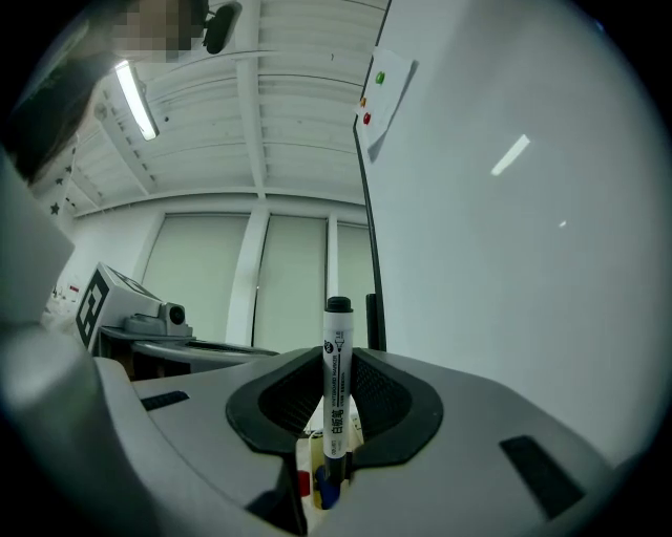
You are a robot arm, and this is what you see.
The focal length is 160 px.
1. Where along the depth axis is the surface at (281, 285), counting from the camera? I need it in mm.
Approximately 1666 mm.
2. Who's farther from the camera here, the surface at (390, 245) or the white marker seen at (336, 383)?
The surface at (390, 245).
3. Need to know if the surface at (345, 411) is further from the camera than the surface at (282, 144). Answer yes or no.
No.
